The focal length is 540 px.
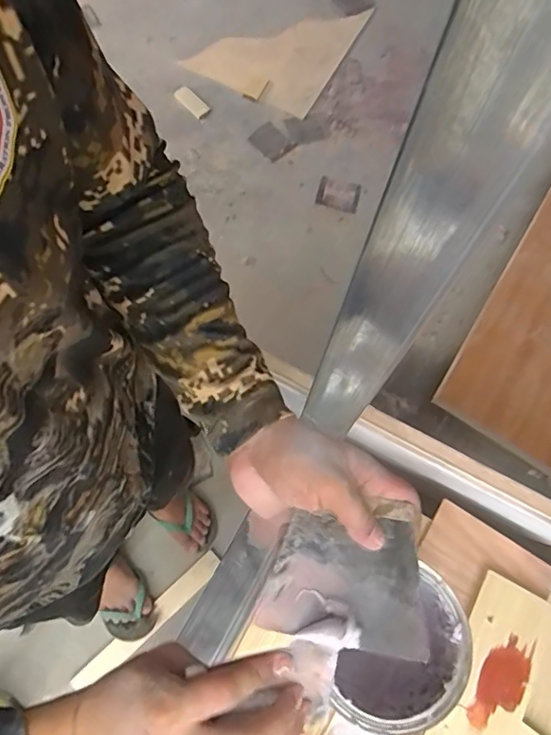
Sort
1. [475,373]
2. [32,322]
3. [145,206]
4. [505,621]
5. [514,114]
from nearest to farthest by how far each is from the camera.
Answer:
[514,114], [32,322], [145,206], [505,621], [475,373]

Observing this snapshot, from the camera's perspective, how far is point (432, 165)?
21.4 cm

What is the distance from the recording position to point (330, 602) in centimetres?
35.3

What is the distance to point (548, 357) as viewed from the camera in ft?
4.931

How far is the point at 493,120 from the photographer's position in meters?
0.186

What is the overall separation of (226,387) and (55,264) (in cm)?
14.6

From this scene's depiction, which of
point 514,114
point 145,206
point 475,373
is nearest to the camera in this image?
point 514,114

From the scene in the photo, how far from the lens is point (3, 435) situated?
272mm

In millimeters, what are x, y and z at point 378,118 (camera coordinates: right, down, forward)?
(328, -793, 1724)

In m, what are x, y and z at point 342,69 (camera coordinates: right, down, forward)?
(0.223, -0.995, 1.808)

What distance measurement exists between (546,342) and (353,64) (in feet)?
3.661

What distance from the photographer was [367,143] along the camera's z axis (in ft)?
5.474

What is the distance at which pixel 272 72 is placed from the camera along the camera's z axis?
176.4cm

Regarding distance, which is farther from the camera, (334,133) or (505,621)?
(334,133)

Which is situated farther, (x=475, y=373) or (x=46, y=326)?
(x=475, y=373)

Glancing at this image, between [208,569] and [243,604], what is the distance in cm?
78.5

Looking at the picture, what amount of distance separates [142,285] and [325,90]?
1615 millimetres

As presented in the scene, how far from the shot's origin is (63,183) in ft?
0.912

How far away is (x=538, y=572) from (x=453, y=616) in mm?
272

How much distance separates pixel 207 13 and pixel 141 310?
1.911 meters

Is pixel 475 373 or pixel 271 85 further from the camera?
pixel 271 85

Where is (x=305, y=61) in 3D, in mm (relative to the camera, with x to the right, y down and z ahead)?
(100, -1029, 1817)

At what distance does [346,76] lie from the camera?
71.68 inches
